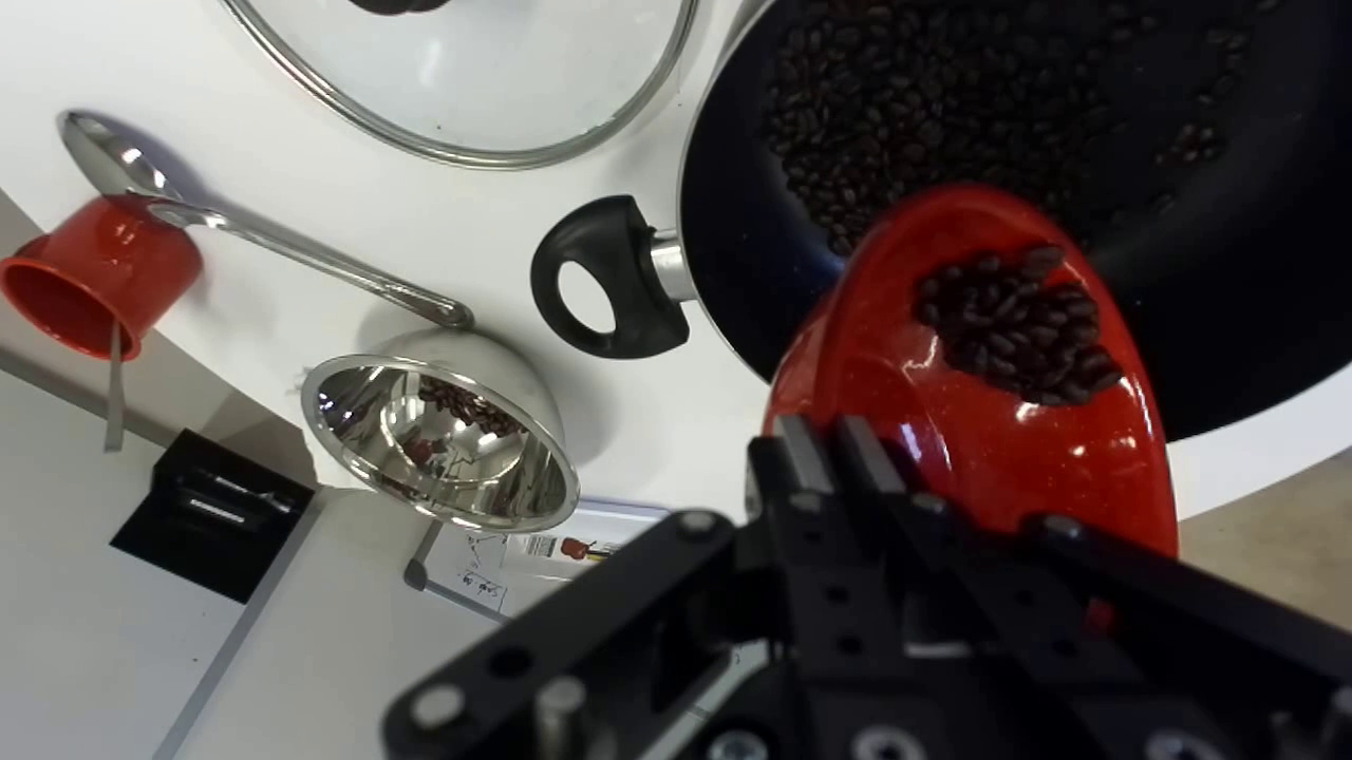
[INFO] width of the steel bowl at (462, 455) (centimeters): 17.8
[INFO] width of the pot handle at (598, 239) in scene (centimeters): 5.6
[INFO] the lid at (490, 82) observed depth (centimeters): 39.0
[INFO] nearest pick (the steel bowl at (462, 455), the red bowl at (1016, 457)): red bowl
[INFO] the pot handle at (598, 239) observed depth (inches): 12.3
